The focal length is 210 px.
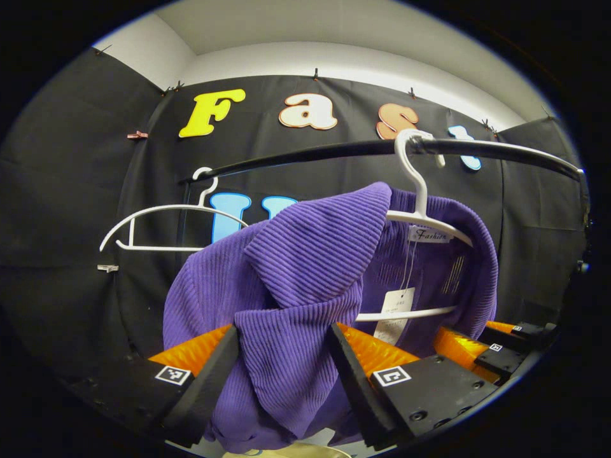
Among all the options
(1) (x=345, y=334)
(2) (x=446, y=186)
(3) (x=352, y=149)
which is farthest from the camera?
(2) (x=446, y=186)

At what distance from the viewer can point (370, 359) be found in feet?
0.249

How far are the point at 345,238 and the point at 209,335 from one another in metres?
0.104

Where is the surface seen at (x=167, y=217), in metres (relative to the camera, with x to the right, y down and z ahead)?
(-0.575, -0.057, 0.708)

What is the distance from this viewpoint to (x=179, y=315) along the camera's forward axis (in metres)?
0.117

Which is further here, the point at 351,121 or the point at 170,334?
the point at 351,121

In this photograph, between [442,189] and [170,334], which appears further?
[442,189]

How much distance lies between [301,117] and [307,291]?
2.622 ft

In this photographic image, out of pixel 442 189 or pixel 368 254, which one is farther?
pixel 442 189

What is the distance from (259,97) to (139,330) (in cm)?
143.5

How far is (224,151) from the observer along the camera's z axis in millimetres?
696

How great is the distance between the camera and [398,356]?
7.5 centimetres

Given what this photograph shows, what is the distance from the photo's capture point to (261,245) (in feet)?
0.377

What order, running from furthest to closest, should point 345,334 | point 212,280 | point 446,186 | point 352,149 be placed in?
point 446,186 > point 352,149 > point 212,280 > point 345,334

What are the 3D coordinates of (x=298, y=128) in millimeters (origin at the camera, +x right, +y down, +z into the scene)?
(-17, -438, 697)

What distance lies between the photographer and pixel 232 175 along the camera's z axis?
0.693 m

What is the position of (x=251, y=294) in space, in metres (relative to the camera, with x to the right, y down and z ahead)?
(-0.035, 0.050, 0.126)

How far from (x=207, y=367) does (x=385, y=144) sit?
204 millimetres

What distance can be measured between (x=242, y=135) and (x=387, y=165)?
56.9 centimetres

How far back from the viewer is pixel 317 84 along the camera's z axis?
2.346ft

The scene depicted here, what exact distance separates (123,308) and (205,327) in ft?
3.271

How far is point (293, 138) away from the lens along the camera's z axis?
2.277 feet

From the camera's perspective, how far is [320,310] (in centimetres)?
10.9
